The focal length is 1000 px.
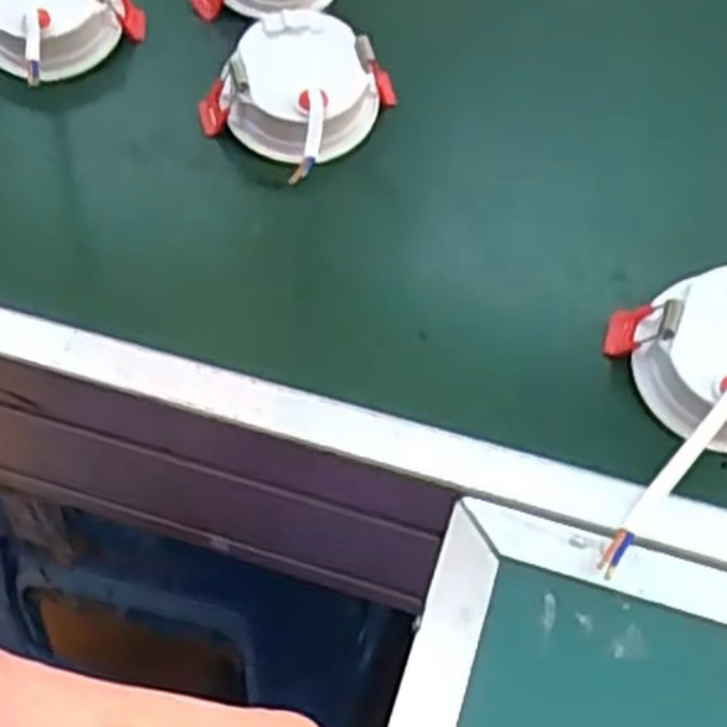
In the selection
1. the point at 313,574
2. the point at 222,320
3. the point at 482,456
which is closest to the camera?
the point at 482,456

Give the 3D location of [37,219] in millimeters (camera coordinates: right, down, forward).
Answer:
(-178, -78, 541)

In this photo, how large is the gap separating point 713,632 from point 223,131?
30.3 centimetres

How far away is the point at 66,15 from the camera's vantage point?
48.4cm

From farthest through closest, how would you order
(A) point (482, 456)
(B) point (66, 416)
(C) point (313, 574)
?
(C) point (313, 574), (B) point (66, 416), (A) point (482, 456)

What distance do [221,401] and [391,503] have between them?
76 mm

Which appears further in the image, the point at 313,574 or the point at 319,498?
the point at 313,574

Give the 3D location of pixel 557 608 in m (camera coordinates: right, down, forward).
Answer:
(0.065, 0.083, 0.340)

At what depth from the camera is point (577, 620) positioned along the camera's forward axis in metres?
0.34

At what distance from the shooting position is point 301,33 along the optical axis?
478 millimetres

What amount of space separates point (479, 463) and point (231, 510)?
0.413ft

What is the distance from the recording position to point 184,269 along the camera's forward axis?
539 millimetres

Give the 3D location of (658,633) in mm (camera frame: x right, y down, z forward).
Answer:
(98, 91, 337)

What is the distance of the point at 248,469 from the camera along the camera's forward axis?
1.309 ft

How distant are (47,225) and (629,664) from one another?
37.7 centimetres

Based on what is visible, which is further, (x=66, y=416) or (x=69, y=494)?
(x=69, y=494)

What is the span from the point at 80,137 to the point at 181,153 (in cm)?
5.5

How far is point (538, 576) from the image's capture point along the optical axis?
34.6 centimetres

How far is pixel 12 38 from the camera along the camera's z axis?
0.48 m

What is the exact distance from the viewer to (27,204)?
1.760 ft

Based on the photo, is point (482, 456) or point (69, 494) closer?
point (482, 456)

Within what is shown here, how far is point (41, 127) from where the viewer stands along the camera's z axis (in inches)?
19.68

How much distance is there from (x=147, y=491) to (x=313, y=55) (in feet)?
0.71
